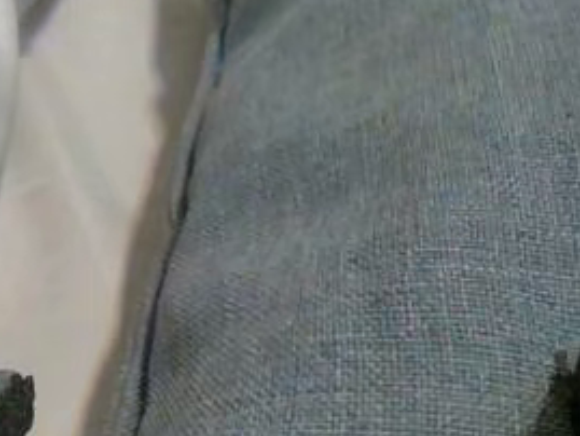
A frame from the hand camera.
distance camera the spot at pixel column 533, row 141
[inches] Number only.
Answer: 5.3
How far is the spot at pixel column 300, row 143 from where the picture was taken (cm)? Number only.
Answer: 15.9
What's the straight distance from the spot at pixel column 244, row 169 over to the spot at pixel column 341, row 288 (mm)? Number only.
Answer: 48
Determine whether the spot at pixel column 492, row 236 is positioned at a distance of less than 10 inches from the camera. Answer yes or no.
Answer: yes
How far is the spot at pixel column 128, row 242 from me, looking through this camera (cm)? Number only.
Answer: 24.8
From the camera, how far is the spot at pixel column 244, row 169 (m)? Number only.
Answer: 0.165
